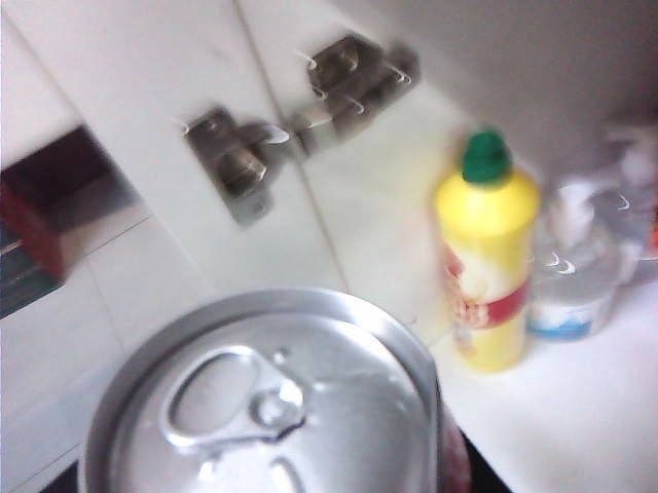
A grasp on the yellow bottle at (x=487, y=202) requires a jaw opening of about 5.7 cm.
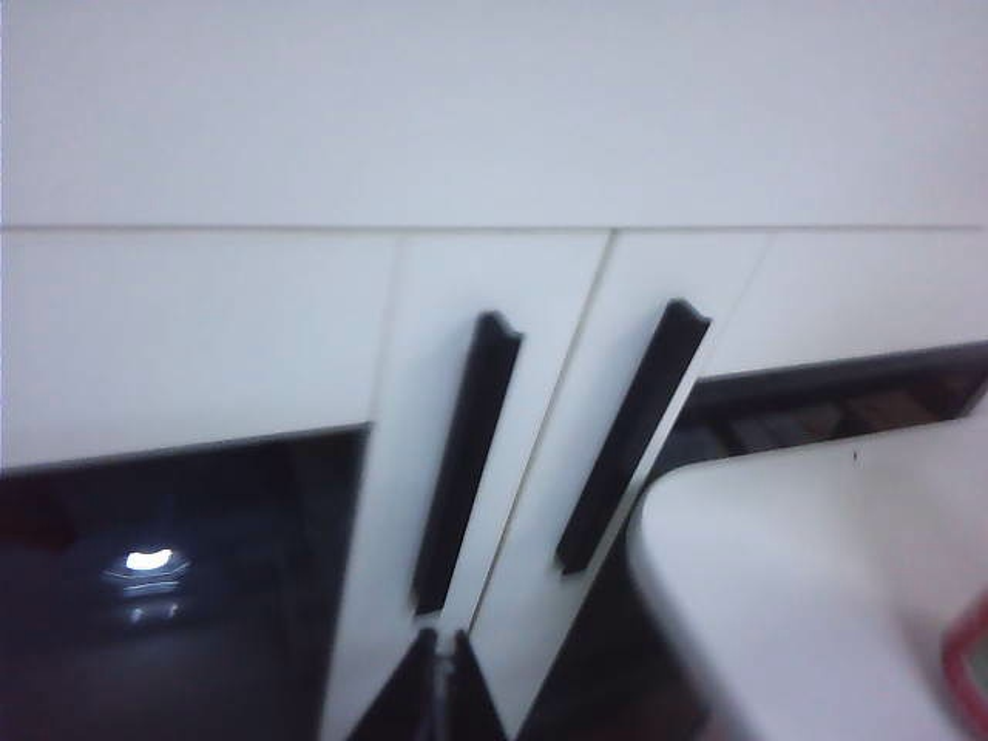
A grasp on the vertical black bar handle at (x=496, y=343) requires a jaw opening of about 1.5 cm.
